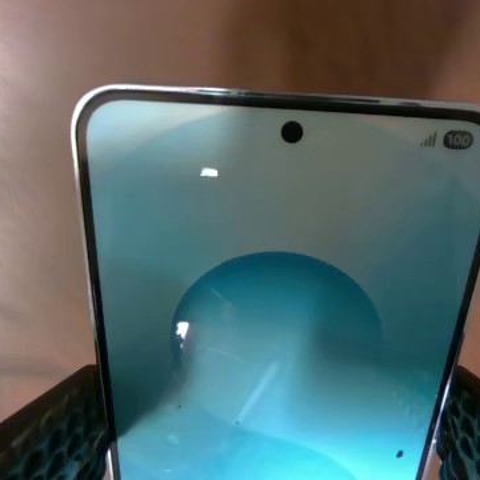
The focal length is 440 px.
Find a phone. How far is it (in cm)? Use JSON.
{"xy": [288, 211], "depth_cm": 7.5}
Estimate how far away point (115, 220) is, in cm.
7.6
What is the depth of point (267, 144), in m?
0.071
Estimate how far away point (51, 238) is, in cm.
20.2
